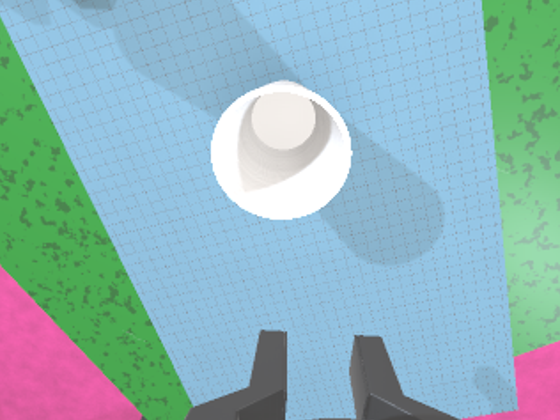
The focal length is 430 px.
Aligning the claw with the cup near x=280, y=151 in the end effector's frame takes 2 cm left and 2 cm up.
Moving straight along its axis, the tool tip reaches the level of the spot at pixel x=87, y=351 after 16 cm.
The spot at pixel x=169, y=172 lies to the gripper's left.
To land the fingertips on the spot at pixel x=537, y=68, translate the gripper 14 cm right, 7 cm up and 16 cm forward.
